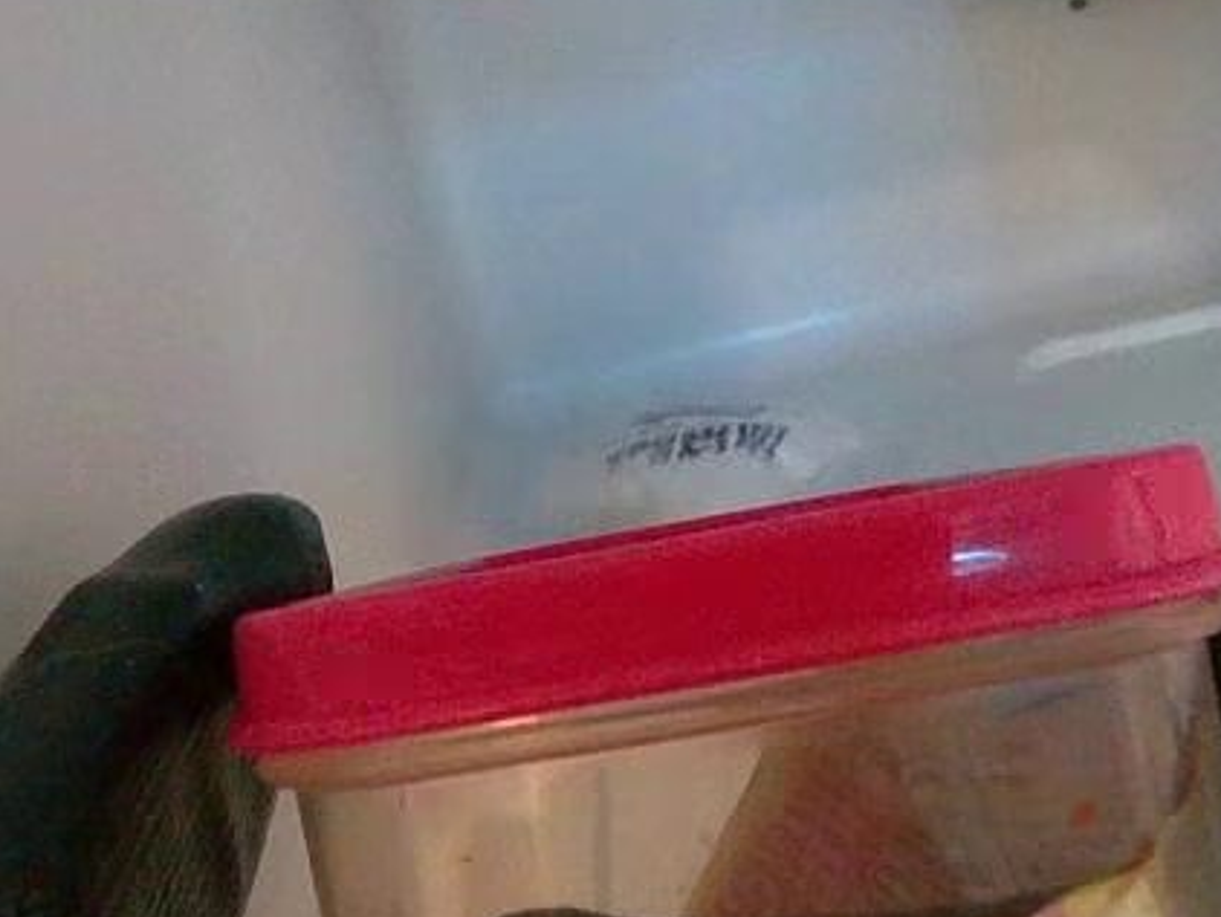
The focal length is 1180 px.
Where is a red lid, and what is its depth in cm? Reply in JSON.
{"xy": [745, 597], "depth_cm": 6.2}
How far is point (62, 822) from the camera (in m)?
0.06
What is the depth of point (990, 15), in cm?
29.6
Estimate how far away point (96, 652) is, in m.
0.07
